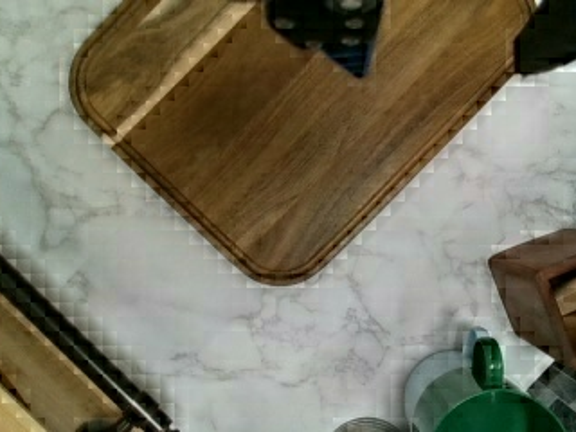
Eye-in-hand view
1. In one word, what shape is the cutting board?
Rectangular
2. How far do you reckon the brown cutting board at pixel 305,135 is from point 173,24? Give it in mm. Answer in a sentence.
The distance of the brown cutting board at pixel 305,135 from point 173,24 is about 166 millimetres.
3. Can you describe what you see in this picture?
A wooden cutting board lies on a white marbled surface, with a green mug and a brown wooden object at the lower right and part of a dark-edged wooden item at the lower left.
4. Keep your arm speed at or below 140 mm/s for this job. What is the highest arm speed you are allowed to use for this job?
The highest allowed arm speed is 140 mm/s.
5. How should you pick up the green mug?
Grip it gently by the handle.
